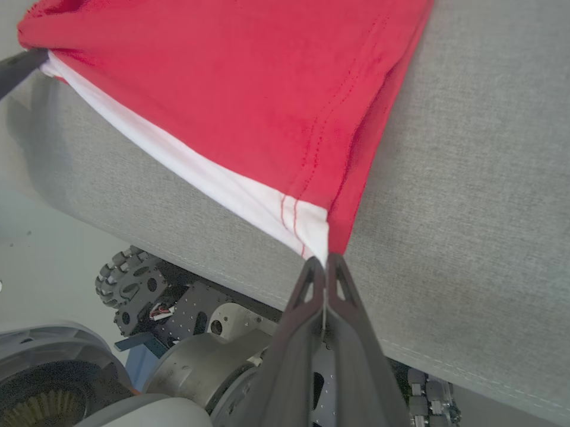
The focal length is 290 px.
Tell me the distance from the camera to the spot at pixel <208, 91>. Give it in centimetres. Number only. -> 16.1
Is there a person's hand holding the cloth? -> No, none is visible.
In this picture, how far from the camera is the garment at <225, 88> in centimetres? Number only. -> 15.6
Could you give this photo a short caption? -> Gripper holding red and white fabric
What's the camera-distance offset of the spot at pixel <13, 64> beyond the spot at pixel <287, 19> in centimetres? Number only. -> 8.8
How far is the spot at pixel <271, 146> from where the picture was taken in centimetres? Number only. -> 14.4
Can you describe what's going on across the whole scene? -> A dark gripper is pinching the corner of a red and white piece of fabric lying over a grey, cloth-like surface. Another dark, pointed tip is near the fabric's far end at the left. Below the surface's edge, metal machinery and a chunky wheel with rollers can be seen.
